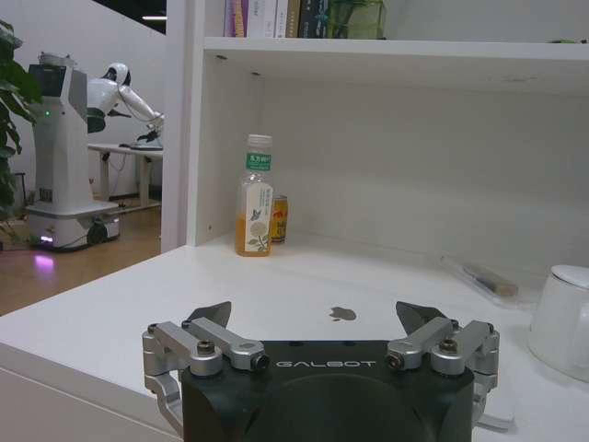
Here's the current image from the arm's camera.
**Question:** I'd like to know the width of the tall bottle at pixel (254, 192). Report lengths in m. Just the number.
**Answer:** 0.057

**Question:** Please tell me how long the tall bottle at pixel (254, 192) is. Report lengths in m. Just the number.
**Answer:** 0.202

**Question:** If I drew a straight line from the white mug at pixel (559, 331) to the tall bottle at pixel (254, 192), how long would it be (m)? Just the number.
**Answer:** 0.435

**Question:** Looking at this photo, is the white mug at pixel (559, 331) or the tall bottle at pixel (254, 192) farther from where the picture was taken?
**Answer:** tall bottle

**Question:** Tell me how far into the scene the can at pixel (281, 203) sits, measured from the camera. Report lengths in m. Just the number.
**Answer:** 0.689

